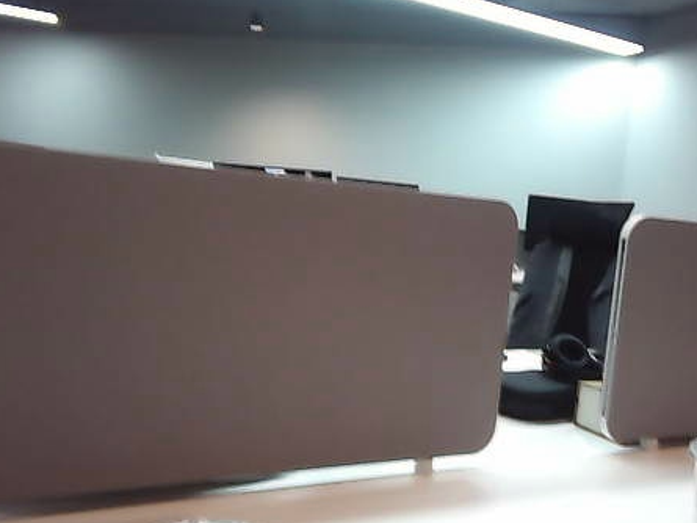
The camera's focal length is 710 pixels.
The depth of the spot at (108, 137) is 4.62 meters.
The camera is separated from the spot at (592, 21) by 5.09 meters.
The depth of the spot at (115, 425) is 0.69 meters.
